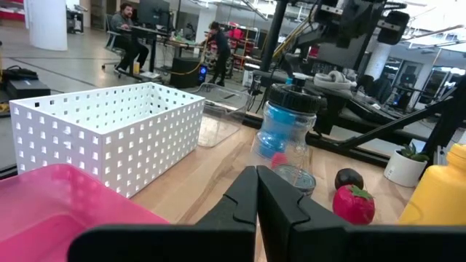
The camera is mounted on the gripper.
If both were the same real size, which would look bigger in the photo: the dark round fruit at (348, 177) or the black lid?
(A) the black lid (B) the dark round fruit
A
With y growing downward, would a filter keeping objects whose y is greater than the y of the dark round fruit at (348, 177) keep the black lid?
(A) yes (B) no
B
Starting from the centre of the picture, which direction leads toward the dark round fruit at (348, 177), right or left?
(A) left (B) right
B
